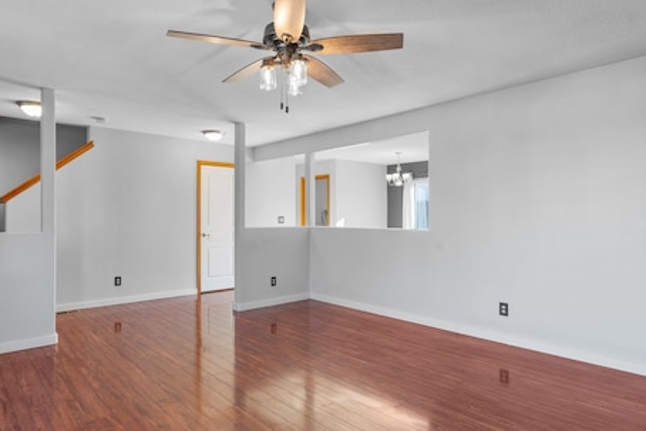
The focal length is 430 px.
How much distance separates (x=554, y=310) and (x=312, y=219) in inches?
137

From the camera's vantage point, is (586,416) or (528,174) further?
(528,174)

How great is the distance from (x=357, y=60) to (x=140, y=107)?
8.72 ft

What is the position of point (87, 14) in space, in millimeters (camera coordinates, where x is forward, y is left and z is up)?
(2491, 1406, 1197)

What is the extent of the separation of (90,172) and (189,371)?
353cm

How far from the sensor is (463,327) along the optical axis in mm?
4525

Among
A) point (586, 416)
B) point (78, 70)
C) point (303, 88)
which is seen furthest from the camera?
point (303, 88)

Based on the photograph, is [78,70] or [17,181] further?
[17,181]

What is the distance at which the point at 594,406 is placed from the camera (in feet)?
9.38

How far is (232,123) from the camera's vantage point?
5.43 meters

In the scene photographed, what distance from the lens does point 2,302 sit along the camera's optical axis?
12.5 ft

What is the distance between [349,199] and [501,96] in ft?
17.2

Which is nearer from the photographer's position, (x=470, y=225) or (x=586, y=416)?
(x=586, y=416)

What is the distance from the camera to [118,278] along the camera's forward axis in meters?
5.83

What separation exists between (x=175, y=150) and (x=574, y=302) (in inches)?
212

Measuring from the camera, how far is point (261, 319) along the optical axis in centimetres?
504

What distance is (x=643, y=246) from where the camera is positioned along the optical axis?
3.39 metres

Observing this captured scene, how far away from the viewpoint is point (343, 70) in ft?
11.6

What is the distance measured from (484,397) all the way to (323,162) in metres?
6.74

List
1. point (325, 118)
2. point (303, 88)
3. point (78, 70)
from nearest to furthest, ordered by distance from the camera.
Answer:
point (78, 70)
point (303, 88)
point (325, 118)

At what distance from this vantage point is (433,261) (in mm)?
4793

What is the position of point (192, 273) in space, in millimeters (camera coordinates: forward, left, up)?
(6583, 2011, -894)

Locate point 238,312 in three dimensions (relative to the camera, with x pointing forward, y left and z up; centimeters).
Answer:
(541, 107, -121)
